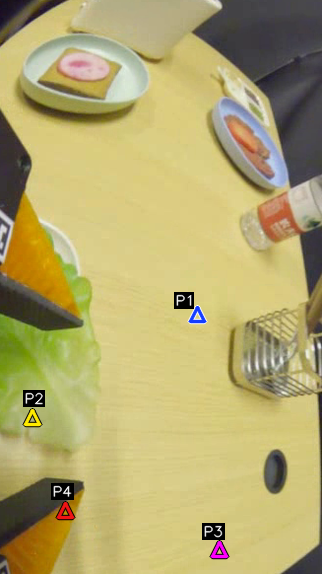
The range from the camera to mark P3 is 22.8 centimeters.
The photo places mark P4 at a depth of 10.4 centimeters.
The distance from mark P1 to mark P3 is 24.7 centimeters.
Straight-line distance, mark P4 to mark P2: 7.8 centimeters.
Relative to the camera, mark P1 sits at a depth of 32.6 centimeters.
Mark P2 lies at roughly 16.7 centimeters from the camera.
